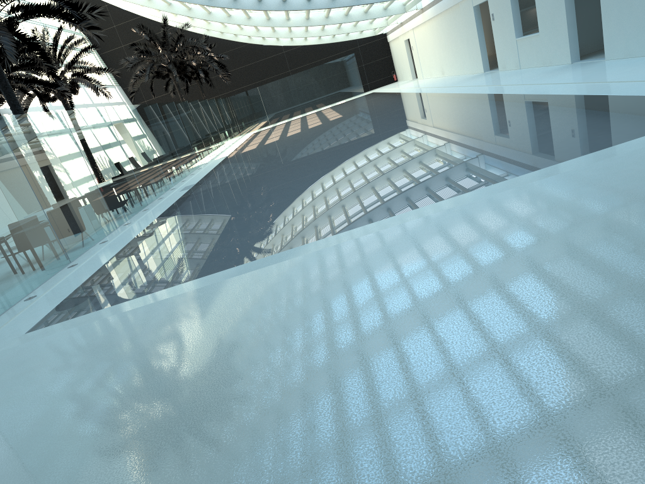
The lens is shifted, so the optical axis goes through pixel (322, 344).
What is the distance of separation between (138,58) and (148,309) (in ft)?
88.5

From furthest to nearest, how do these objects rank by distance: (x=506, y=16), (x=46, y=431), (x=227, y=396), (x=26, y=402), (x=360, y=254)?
(x=506, y=16) → (x=360, y=254) → (x=26, y=402) → (x=46, y=431) → (x=227, y=396)

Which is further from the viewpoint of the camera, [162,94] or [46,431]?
[162,94]

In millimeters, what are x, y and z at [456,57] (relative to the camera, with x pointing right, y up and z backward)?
(5858, 12537, -24035)

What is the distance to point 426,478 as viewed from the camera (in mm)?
2183

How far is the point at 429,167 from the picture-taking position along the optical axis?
799 cm

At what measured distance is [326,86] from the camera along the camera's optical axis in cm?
3854

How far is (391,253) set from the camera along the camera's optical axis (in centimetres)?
486

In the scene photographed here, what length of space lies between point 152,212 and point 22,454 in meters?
11.2

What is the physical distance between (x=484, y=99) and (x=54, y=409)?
12.9 meters

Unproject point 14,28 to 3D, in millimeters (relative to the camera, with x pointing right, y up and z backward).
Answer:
(-6368, 6514, -11342)

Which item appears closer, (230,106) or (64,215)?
(64,215)

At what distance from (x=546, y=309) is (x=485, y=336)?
0.40 meters

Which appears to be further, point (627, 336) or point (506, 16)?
point (506, 16)

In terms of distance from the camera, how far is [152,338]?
482 cm

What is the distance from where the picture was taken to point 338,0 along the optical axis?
70.4 ft

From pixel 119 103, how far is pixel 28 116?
30546 mm

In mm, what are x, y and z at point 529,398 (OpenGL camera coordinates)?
(917, -241, -2433)

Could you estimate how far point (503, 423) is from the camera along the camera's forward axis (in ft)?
7.67

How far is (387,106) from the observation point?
21.3 m

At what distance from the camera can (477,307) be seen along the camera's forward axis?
11.1 feet

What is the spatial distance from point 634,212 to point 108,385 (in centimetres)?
408

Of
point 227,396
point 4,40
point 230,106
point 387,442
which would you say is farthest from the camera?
point 230,106
